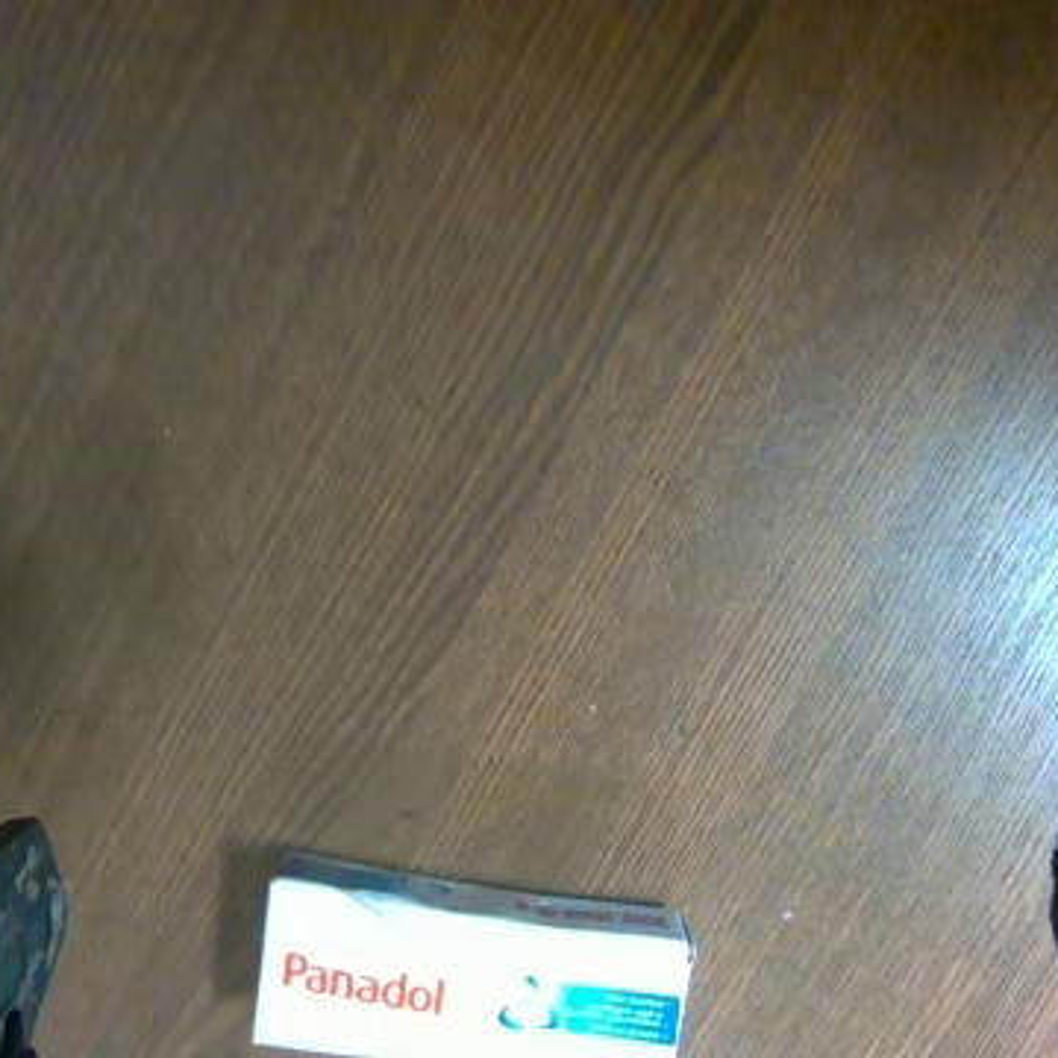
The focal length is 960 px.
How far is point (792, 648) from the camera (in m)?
0.29
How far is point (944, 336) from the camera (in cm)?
28.0
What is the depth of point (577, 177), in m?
0.28
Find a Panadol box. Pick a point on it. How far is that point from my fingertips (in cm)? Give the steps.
Where the fingertips would meet: at (518, 876), depth ≈ 9.5 cm
Panadol box: at (421, 968), depth ≈ 26.7 cm
Forward = object depth - fingertip depth = 26.7 - 9.5 = 17.2 cm
Right of the fingertips ≈ -2.8 cm
Down from the fingertips ≈ 8.9 cm
Straight-line distance = √(forward² + right² + down²) = √(17.2² + (-2.8)² + 8.9²) = 19.6 cm
